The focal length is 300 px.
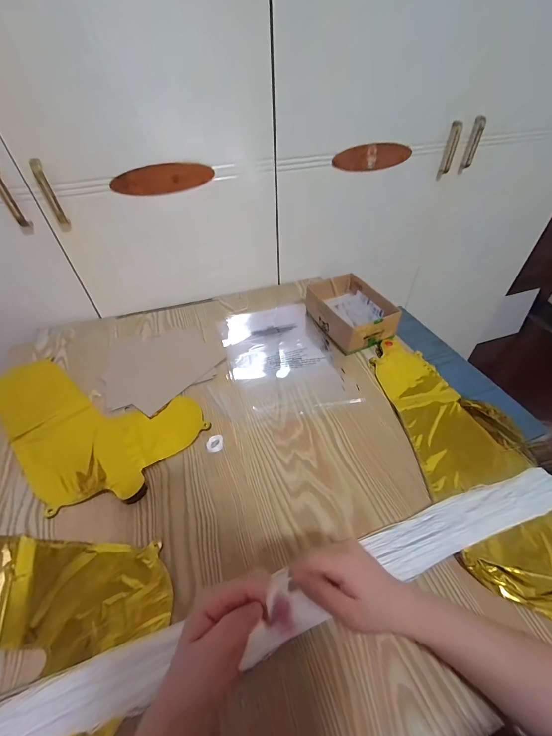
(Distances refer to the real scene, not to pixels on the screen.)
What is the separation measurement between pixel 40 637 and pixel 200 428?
0.287 metres

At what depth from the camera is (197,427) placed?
1.624ft

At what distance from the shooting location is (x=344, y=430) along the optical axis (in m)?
0.491

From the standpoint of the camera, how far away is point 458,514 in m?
0.380

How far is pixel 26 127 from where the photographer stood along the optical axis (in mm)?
549

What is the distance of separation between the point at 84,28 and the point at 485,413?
0.950 m

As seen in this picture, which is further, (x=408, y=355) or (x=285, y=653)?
(x=408, y=355)

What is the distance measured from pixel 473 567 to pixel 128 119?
0.934 metres

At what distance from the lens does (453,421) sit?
1.601 feet

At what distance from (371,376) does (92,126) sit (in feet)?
2.415

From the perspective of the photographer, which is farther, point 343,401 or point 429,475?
point 343,401

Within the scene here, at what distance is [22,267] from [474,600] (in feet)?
3.450

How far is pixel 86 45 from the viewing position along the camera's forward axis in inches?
20.37

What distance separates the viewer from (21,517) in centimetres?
40.4

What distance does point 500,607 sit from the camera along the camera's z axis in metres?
0.329

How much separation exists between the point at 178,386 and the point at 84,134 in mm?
534

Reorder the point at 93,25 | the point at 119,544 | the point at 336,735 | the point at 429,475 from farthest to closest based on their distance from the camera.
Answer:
the point at 93,25, the point at 429,475, the point at 119,544, the point at 336,735

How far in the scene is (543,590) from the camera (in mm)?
338

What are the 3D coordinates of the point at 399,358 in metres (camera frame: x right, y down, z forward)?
(0.247, -0.018, 0.594)

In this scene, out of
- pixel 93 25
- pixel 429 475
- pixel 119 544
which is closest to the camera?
pixel 119 544

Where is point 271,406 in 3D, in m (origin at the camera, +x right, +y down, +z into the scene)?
(-0.008, 0.068, 0.527)

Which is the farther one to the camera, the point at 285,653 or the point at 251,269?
the point at 251,269

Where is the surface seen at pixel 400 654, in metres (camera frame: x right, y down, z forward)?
(0.128, 0.293, 0.303)
